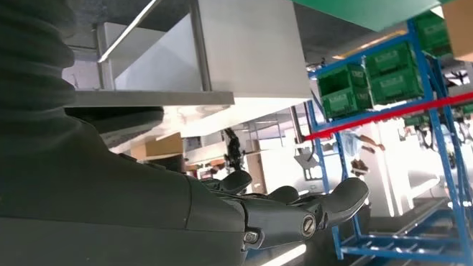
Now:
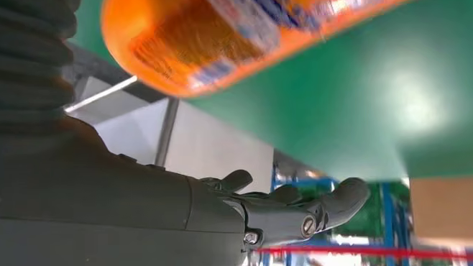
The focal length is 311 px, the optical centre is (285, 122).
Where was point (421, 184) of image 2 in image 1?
[454, 6]
